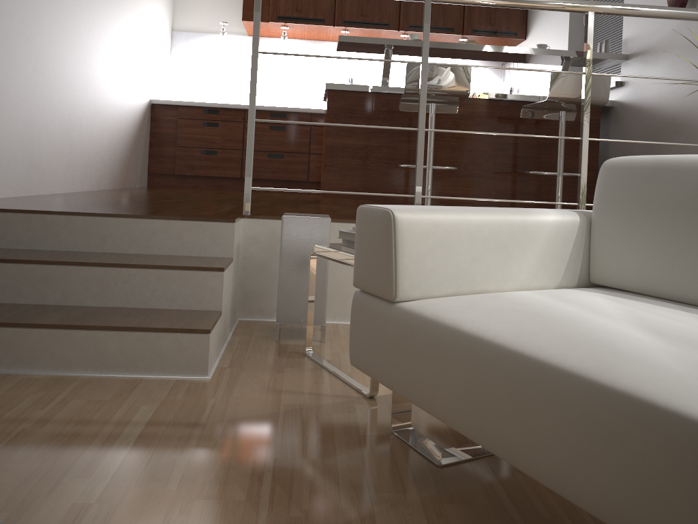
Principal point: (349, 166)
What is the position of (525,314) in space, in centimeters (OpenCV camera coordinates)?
(34, 28, 114)

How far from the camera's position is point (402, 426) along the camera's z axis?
1.53m

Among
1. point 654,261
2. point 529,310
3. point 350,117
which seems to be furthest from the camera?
point 350,117

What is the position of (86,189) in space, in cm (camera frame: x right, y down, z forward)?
(-176, 15, 401)

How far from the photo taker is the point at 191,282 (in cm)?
208

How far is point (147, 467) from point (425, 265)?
738 millimetres

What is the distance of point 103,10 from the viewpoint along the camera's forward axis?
13.6 ft

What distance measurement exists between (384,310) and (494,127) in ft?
9.41

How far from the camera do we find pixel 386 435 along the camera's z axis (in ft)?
4.91

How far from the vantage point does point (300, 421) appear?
1550 millimetres

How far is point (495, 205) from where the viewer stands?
3972mm

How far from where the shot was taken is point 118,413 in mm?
1544

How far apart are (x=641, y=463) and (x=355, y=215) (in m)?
2.22

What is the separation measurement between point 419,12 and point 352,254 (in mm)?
4228

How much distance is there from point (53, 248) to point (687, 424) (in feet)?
7.23

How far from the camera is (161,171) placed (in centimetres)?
550

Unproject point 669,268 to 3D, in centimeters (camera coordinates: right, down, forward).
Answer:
(74, 24, 138)

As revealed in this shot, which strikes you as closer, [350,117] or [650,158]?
[650,158]

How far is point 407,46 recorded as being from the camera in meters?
3.79

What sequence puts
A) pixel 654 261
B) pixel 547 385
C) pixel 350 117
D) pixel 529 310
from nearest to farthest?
pixel 547 385, pixel 529 310, pixel 654 261, pixel 350 117

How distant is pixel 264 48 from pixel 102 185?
249 cm

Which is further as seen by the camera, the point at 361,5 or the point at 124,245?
the point at 361,5

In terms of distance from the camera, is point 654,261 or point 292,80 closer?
point 654,261
